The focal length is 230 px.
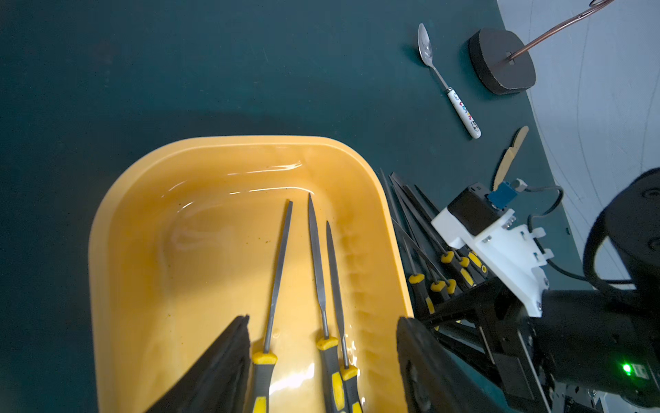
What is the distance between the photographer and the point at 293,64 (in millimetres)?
237

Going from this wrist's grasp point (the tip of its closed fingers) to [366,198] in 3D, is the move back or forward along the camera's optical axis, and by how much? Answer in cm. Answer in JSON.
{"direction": "forward", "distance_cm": 8.2}

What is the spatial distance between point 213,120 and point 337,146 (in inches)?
4.20

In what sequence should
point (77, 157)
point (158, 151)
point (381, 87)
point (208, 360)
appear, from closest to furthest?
point (208, 360), point (158, 151), point (77, 157), point (381, 87)

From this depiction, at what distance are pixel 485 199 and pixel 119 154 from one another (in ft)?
0.83

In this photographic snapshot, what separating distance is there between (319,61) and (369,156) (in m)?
0.11

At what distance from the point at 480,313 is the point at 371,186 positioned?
0.409ft

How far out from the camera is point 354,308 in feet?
0.66

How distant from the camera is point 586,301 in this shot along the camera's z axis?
0.15 metres

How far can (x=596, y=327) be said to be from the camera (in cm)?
14.0

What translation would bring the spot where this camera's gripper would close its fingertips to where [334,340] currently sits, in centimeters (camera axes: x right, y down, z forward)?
(0.6, 5.3, 8.8)

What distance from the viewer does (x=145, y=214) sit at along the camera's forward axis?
0.14 meters

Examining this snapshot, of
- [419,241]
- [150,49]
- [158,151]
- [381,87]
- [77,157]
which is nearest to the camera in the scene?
[158,151]

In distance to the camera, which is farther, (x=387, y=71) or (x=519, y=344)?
(x=387, y=71)

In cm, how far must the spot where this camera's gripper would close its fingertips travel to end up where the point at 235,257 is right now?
10.4

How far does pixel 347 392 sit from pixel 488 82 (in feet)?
1.60

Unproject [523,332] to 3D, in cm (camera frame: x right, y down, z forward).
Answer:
(13.3, 8.4, 15.7)

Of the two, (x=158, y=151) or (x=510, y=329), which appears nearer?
(x=158, y=151)

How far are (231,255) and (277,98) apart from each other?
0.459ft

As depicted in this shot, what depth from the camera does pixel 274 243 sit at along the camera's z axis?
0.19 m

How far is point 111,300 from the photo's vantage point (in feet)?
0.33

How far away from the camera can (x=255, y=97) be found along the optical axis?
0.21 metres

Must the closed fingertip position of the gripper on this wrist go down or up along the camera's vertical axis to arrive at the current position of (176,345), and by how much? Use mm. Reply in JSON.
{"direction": "down", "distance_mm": 35}

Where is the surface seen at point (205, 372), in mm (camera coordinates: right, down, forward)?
(-35, 45, 65)

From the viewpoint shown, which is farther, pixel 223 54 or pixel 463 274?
pixel 463 274

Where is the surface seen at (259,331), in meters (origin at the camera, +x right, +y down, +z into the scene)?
(-0.050, 0.090, 0.170)

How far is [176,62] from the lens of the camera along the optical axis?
0.606ft
